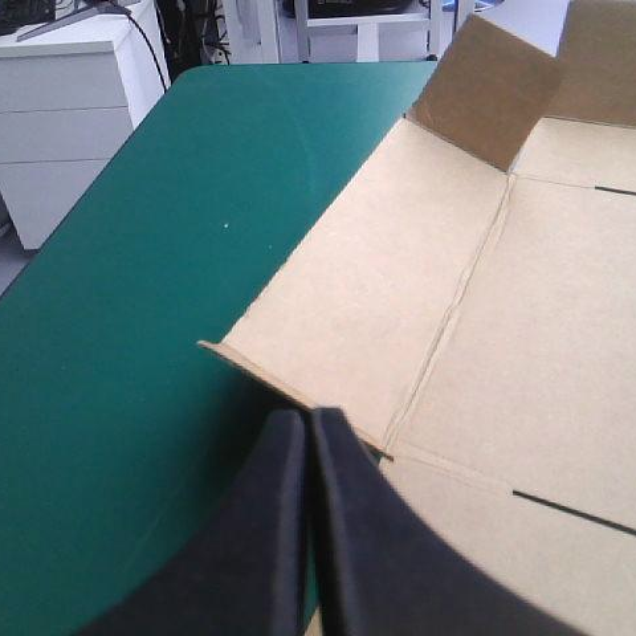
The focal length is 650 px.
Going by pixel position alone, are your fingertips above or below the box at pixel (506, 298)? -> below
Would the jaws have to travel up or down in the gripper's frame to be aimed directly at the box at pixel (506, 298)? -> down
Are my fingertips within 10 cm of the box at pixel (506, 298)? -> nope
